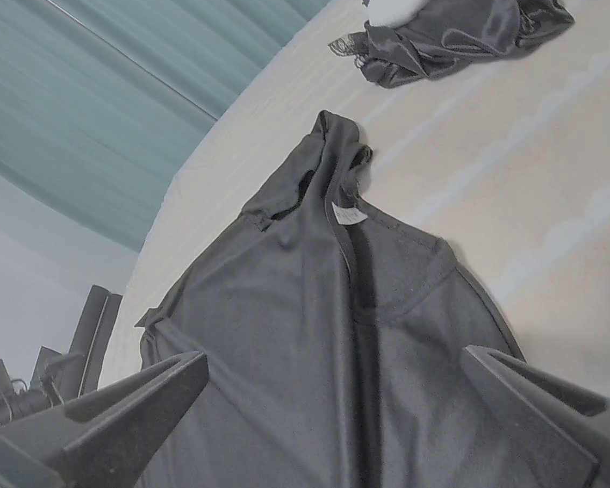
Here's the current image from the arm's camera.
Query: depth from camera for the point at (239, 174)
Result: 542 millimeters.
Query: How far off is the point at (273, 2) from whoever took this picture?
Result: 1107 millimeters.
Query: distance the point at (507, 242) and the point at (561, 155)
Result: 65 millimeters.
Query: How much distance separates the camera from the point at (385, 464)?
Result: 127 millimeters.
Query: how far apart the point at (239, 174) and the point at (385, 464)
Result: 518 millimeters.
